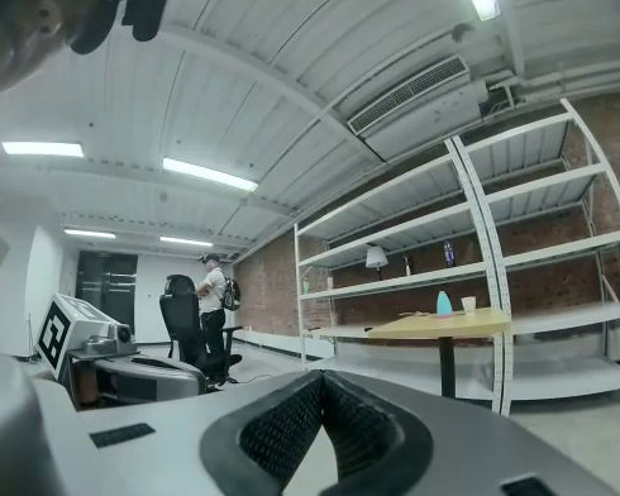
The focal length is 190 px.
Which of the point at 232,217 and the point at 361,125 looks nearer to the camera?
the point at 361,125

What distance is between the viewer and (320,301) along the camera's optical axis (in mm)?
2875

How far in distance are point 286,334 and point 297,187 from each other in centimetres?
270.3

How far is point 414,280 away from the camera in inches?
49.20

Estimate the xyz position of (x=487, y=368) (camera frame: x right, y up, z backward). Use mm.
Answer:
(1451, -940, -991)

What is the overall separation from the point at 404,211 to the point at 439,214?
2.816 ft

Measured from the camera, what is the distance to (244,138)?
2.185 meters

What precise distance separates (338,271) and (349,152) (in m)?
1.678

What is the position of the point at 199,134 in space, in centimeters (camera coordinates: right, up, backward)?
(-131.2, 137.1, -201.3)

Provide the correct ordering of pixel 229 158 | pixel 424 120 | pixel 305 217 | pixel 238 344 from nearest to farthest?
pixel 424 120, pixel 229 158, pixel 305 217, pixel 238 344

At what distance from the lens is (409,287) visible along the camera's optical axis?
187.2 centimetres

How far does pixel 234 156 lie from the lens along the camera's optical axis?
8.010ft

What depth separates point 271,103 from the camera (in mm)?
1789

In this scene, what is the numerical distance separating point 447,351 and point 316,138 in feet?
8.258

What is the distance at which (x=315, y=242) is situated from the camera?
3231mm

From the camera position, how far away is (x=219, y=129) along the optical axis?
200.7cm
